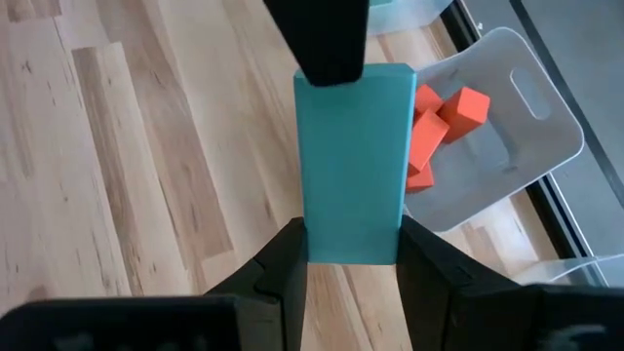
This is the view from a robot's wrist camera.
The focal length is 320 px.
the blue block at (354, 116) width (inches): 1.1
